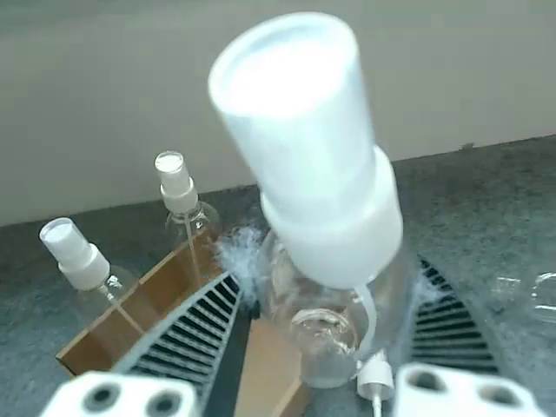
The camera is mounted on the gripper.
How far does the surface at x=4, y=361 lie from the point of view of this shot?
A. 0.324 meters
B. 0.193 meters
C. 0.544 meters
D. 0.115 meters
A
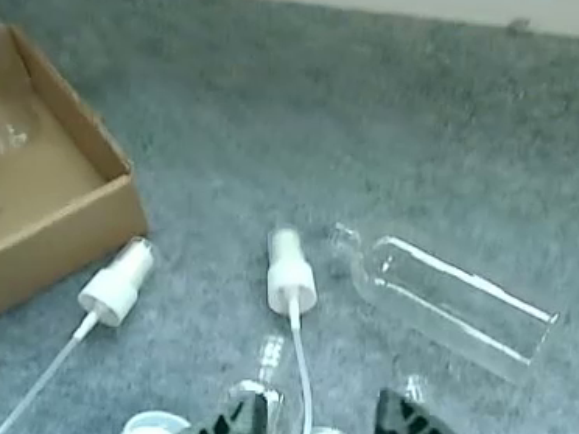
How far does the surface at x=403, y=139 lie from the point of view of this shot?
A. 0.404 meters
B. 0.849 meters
A
